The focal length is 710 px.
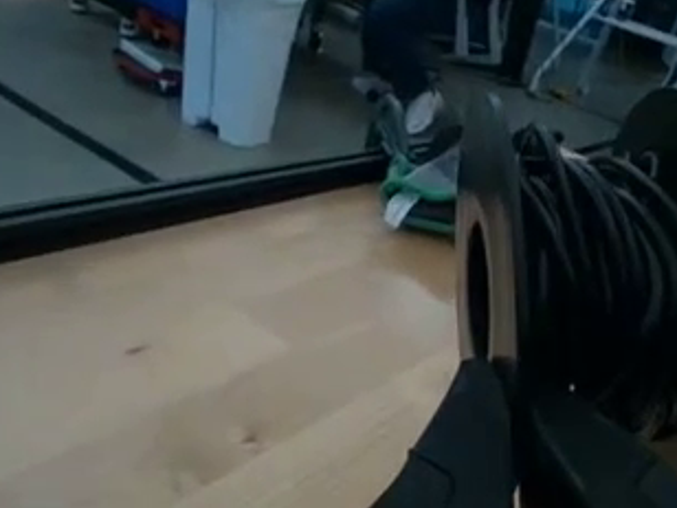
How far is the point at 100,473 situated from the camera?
0.257 metres

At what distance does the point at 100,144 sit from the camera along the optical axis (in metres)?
2.660

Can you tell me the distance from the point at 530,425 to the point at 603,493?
20 millimetres

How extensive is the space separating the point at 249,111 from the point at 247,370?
8.736ft

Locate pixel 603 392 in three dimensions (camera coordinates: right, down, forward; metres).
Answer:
(0.042, 0.022, 0.107)

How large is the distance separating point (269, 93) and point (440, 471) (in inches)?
114.77

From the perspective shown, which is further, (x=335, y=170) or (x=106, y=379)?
(x=335, y=170)

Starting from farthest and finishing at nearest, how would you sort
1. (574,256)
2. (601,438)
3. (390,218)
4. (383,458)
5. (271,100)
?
(271,100), (390,218), (383,458), (574,256), (601,438)

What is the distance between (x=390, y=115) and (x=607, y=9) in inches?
167.17

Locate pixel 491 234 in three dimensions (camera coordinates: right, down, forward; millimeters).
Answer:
(25, -3, 115)

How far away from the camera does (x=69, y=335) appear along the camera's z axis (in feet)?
1.062

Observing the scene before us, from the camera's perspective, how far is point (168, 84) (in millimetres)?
3280

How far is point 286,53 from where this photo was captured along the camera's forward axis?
9.347ft

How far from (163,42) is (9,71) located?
653mm

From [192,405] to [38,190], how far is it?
7.092ft

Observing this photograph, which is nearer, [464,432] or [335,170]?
[464,432]

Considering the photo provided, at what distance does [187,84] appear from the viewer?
9.816 feet

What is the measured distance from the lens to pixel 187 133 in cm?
292.1

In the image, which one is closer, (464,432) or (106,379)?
(464,432)

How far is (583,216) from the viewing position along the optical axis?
0.112 metres

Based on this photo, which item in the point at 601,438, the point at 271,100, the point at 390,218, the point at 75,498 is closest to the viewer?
the point at 601,438

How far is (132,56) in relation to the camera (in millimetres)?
3392

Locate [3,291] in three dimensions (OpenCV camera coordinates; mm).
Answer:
(-147, 17, 345)
